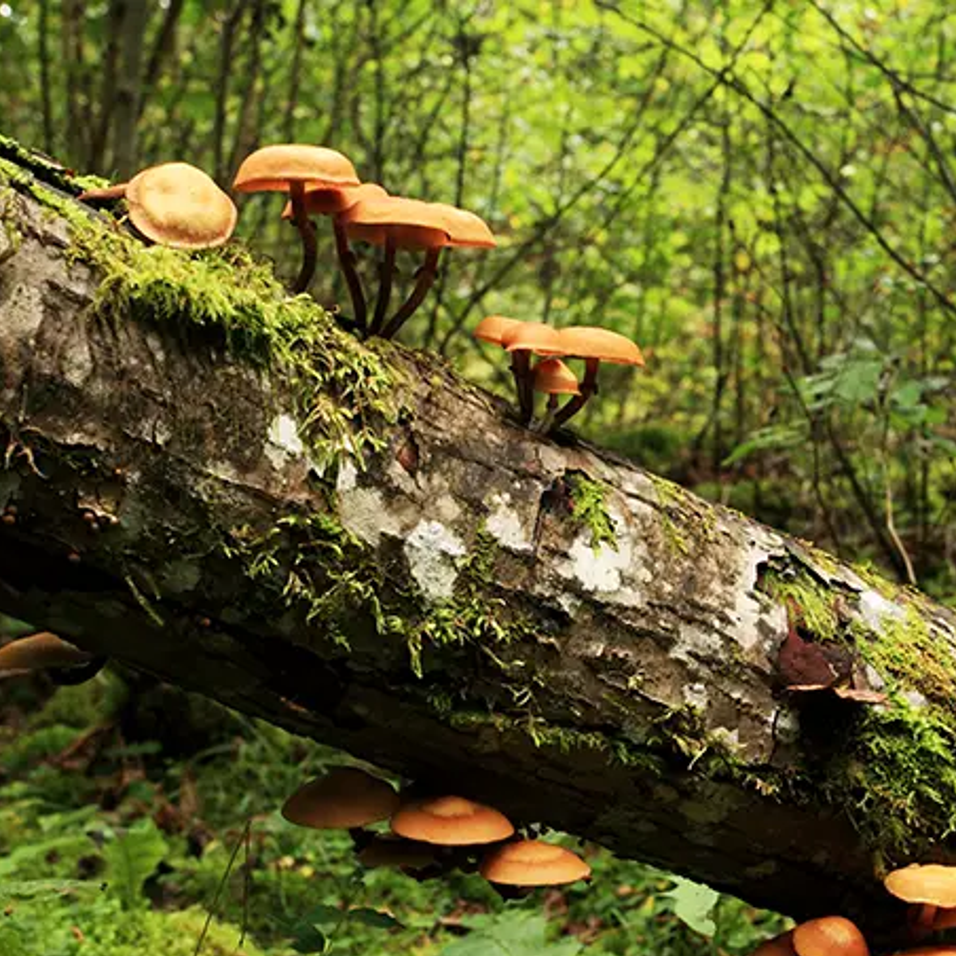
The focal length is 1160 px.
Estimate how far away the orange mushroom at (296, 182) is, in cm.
182.2
